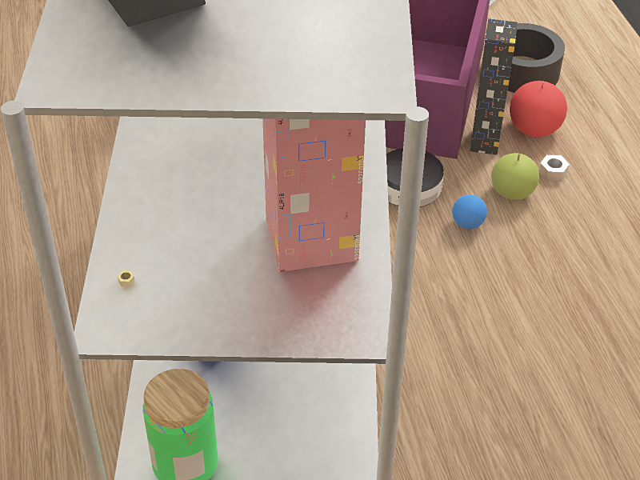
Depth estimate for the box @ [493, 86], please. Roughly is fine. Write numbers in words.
one hundred forty-four centimetres
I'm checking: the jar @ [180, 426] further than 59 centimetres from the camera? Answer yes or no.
yes
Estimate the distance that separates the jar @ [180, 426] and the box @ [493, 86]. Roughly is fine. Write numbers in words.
sixty-three centimetres
